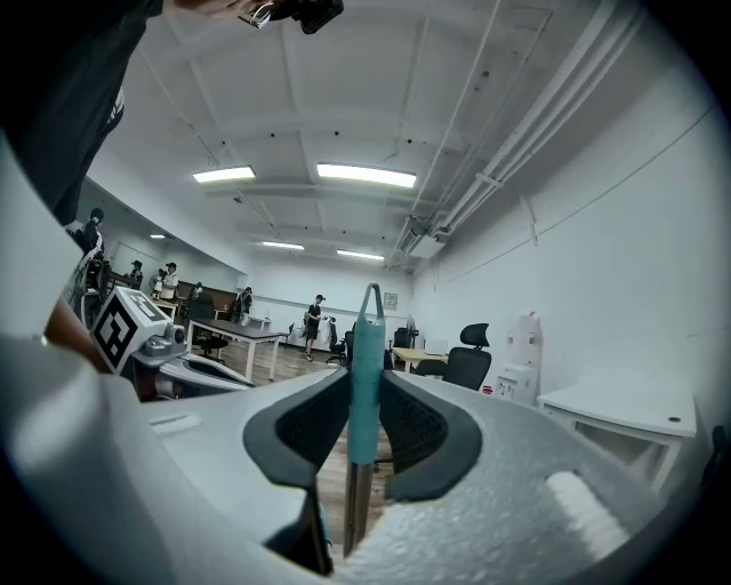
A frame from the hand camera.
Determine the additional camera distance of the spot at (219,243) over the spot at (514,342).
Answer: Around 2.52 meters
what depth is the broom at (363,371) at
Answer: Around 0.10 meters
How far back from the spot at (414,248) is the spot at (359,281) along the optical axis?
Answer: Around 1.88 meters
